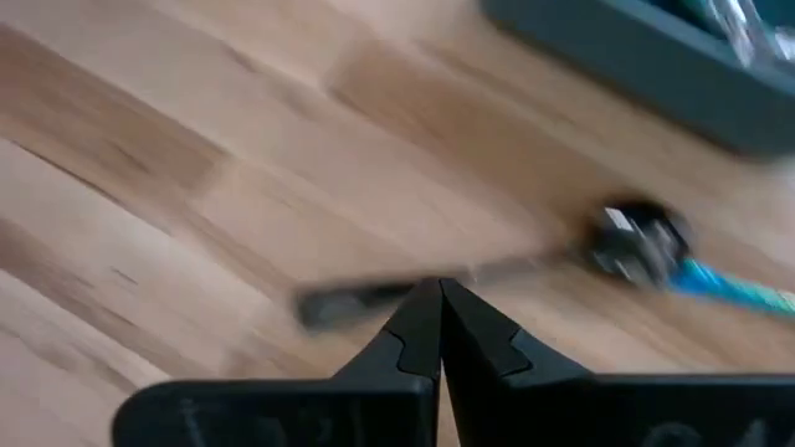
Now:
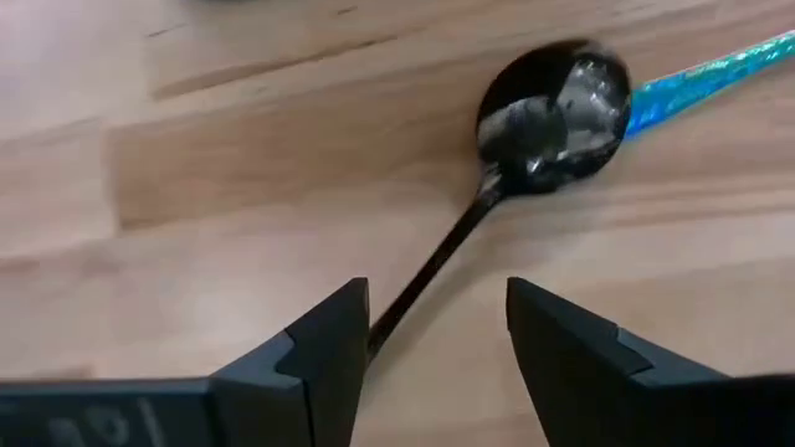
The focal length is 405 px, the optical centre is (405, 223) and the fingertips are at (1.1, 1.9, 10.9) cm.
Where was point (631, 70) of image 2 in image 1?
[695, 250]
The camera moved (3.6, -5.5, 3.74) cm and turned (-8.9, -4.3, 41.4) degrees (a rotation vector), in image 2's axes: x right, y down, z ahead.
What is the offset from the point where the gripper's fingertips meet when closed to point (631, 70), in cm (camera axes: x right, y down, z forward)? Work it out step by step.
Match in image 1: (695, 250)
Lens distortion: small
With the camera's turn undone = (695, 250) rotated by (8.9, 4.3, -41.4) degrees = (671, -39)
Parallax in y = -39 - 70 = -109 px
Pixels from centre = -39 - 223 = -262 px
Depth = (focal length * move down - pixels from centre * move ahead) / parallax = (405 * (-5.5) - (-262) * 3.74) / (-109) = (-2227.5 - (-979.88)) / (-109) = -1247.62 / (-109) = 11.4 cm
Right of the camera = (x - centre x) * depth / focal length = (631 - 405) * 11.4 / 405 = 6.4 cm
Down from the camera = (y - centre y) * depth / focal length = (70 - 223) * 11.4 / 405 = -4.3 cm
Offset = (right, down, depth) - fingertips = (6.4, -4.3, 11.4) - (1.1, 1.9, 10.9) = (5.3, -6.2, 0.5) cm
Between the fingers? no
